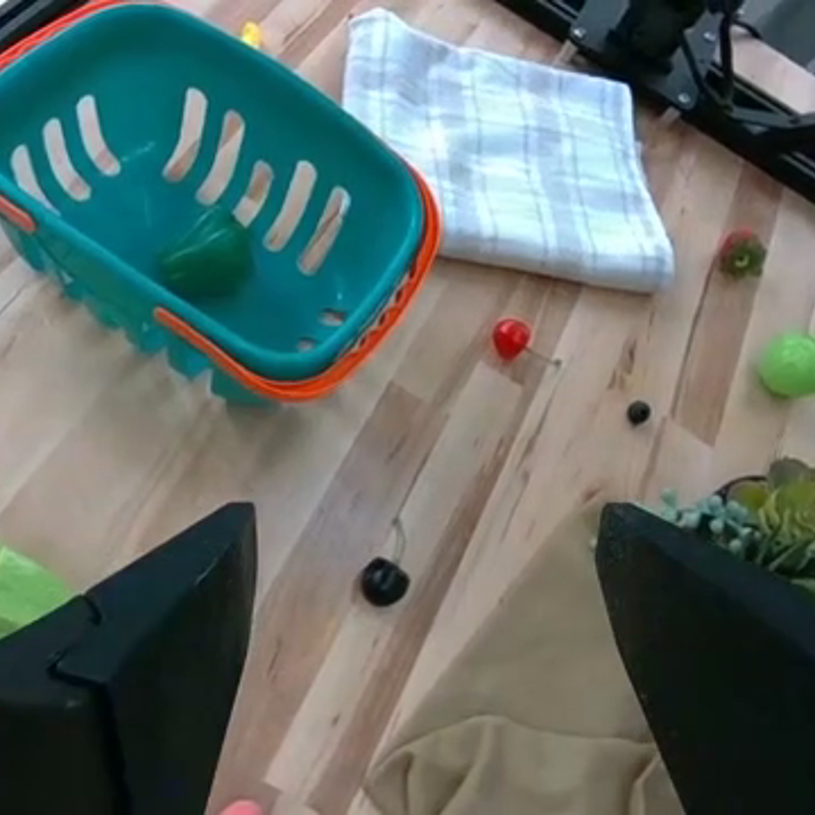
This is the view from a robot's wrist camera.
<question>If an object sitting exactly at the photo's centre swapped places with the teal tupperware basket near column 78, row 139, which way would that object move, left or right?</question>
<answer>left</answer>
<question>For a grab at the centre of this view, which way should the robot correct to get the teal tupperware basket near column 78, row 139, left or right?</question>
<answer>left</answer>
